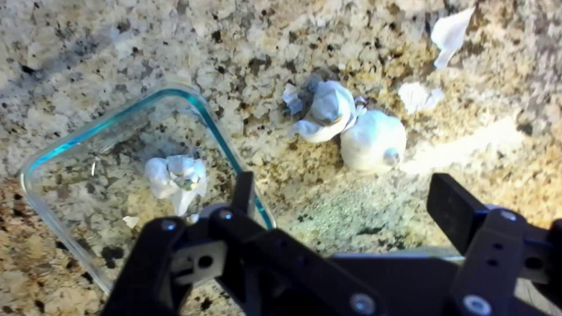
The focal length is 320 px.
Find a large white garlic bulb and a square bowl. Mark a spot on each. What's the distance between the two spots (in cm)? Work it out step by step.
Large white garlic bulb: at (330, 115), depth ≈ 27.7 cm
Square bowl: at (84, 182), depth ≈ 31.6 cm
Gap across the image ≈ 24.3 cm
Depth gap = 31.6 - 27.7 = 3.9 cm
Distance = √(gap across the image² + depth gap²) = √(24.3² + 3.9²) = 24.6 cm
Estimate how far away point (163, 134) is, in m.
0.307
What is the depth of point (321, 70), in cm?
29.9
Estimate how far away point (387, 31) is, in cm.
29.2
